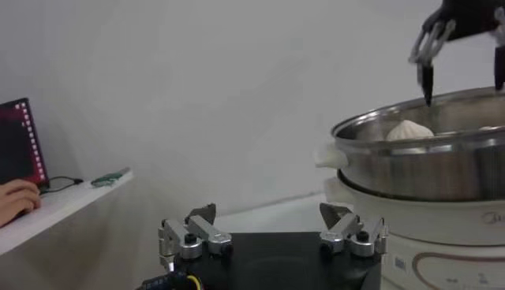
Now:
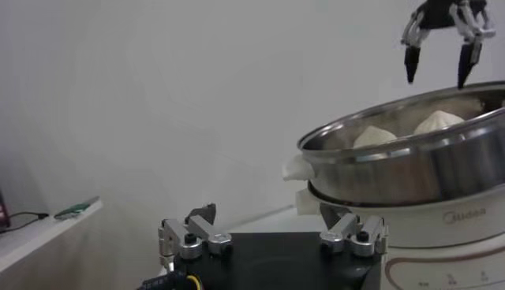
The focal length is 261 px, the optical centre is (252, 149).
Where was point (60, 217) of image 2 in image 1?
[95, 184]
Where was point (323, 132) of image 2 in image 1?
[358, 122]
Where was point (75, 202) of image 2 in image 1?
[107, 171]
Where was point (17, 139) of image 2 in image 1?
[59, 108]
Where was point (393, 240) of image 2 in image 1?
[423, 235]
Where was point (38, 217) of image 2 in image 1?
[74, 182]
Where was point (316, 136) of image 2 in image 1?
[351, 125]
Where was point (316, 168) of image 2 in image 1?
[349, 157]
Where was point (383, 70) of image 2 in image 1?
hidden
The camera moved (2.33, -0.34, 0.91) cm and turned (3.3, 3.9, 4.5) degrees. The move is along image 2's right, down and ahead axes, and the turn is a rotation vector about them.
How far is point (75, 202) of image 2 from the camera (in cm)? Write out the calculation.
Same point in image 1: (107, 171)
Lens distortion: small
Corrected for the turn = (107, 171) rotated by (-3.3, -3.9, -4.5) degrees = (84, 200)
Parallax in x = 84 − 75 = 9 px, too small to triangulate
Estimated depth ≈ 73.1 cm
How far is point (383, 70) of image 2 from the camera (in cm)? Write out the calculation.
Same point in image 1: hidden, so can't triangulate
Estimated depth ≈ 68.0 cm
